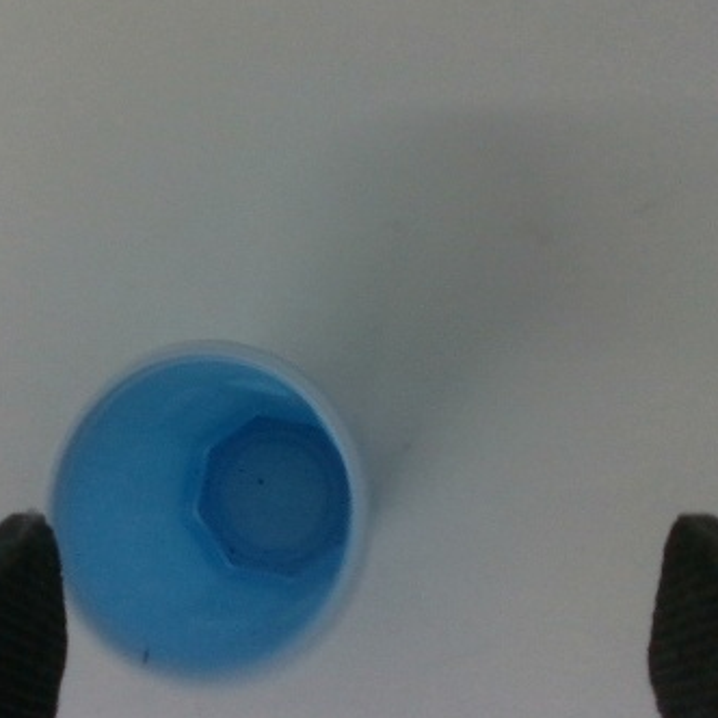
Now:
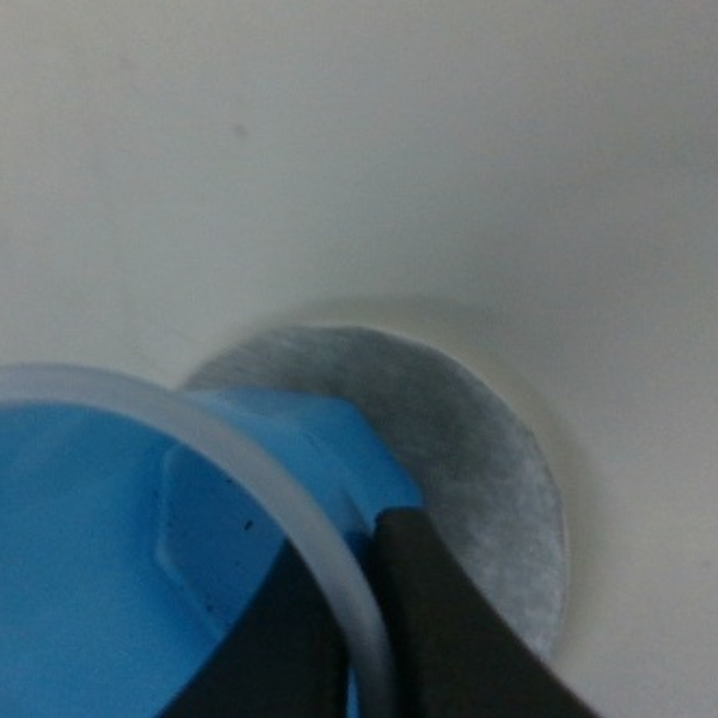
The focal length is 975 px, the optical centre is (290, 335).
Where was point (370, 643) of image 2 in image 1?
on the gripper
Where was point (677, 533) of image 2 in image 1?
out of view
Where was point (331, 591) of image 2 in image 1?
on the gripper
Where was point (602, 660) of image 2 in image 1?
out of view
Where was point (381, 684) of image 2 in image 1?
on the gripper
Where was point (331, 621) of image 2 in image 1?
on the gripper
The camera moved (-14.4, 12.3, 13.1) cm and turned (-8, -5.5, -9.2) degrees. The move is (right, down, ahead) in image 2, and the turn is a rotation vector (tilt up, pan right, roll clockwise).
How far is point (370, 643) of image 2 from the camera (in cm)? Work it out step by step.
In image 1: it moves with the camera, so can't triangulate
Depth by eye: about 9.4 cm
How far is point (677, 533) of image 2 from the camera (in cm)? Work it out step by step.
In image 1: out of view, so can't triangulate
Depth by eye: about 17.4 cm
